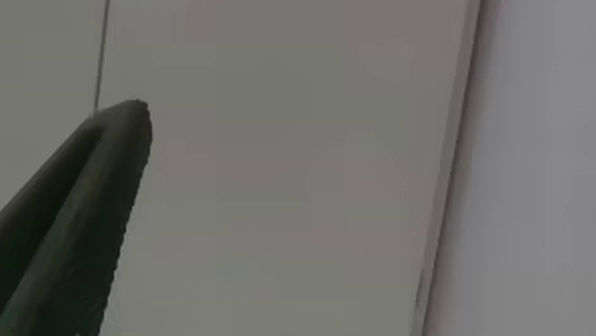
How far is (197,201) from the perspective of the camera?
0.757 m

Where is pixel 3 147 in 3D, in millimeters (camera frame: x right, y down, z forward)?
(-320, -23, 727)

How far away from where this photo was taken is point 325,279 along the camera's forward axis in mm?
793

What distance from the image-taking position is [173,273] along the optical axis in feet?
2.523

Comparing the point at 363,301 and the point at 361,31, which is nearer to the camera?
the point at 361,31

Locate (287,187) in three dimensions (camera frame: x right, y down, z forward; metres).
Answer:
(-0.011, 0.022, 0.766)

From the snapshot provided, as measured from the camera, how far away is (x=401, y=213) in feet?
2.591

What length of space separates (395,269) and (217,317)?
22.3cm

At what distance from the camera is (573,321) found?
1.828 ft

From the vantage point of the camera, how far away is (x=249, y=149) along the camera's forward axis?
29.65 inches

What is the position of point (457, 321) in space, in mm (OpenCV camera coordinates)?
(191, 183, 769)

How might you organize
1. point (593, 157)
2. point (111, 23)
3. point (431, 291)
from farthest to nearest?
point (431, 291) → point (111, 23) → point (593, 157)

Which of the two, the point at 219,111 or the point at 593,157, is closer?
the point at 593,157

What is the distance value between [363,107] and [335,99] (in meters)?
0.035

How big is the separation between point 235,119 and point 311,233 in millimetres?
163

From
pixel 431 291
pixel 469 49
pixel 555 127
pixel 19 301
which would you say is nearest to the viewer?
pixel 19 301

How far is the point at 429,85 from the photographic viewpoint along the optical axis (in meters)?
0.764

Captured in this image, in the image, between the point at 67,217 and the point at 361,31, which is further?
the point at 361,31

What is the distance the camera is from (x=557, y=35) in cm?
60.9

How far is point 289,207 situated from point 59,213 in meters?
0.676

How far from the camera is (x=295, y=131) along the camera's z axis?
75.5 cm

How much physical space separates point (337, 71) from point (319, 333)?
0.321 metres

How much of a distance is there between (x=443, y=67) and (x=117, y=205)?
27.41 inches
